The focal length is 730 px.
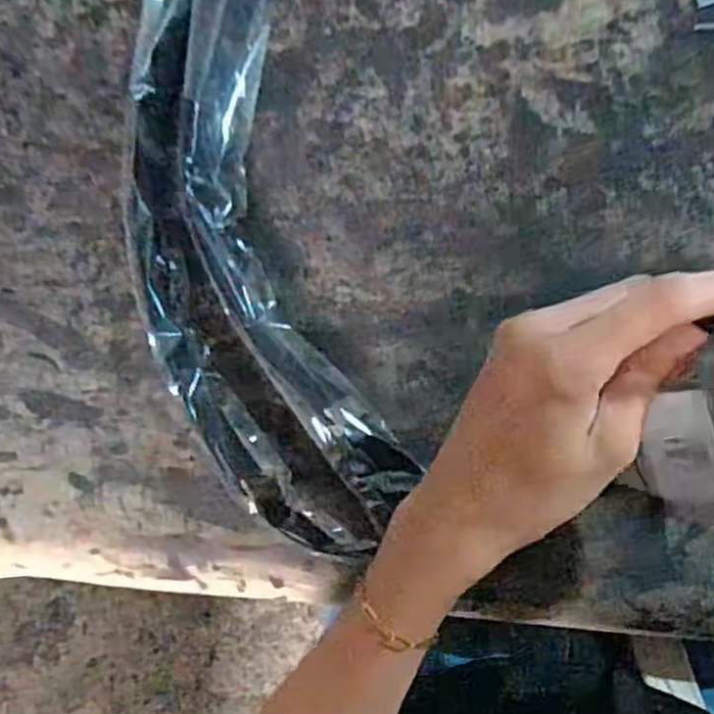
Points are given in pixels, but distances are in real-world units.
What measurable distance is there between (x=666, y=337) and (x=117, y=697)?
3.928 ft

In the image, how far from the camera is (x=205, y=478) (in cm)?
42.2

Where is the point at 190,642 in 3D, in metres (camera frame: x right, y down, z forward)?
(-0.275, 0.482, 1.172)

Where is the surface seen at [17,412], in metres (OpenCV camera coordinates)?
(-0.194, 0.039, 0.449)

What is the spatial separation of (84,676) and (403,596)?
1110 millimetres

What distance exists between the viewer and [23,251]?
1.570 ft

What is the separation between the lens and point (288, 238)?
0.452m

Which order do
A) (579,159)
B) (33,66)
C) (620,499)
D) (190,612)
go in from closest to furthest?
(620,499), (579,159), (33,66), (190,612)

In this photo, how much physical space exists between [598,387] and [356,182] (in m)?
0.241

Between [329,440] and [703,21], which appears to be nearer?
[329,440]

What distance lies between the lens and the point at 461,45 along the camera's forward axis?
461 millimetres

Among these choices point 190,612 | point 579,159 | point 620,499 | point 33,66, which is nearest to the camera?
point 620,499

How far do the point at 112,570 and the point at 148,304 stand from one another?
156 mm

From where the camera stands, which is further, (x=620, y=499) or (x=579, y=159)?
(x=579, y=159)

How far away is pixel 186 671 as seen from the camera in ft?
3.823

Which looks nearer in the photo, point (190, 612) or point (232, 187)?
point (232, 187)

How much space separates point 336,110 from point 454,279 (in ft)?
0.398

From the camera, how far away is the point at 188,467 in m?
0.426

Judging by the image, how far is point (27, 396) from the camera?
45.1cm

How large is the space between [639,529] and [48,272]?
0.371m

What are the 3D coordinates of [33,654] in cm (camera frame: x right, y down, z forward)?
(-53.8, 50.8, 119.8)

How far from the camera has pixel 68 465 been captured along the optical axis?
1.425 ft

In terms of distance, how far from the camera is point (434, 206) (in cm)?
44.3
